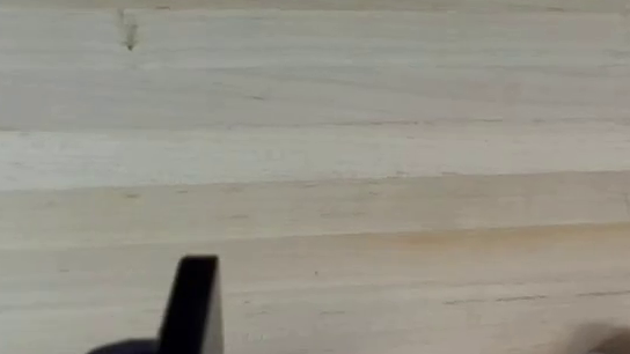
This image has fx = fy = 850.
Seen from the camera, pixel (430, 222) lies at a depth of 21.5 inches.
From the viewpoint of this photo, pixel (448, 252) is 21.8 inches away.
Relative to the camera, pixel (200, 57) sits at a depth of 19.4 inches.
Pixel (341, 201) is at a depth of 20.9 inches.
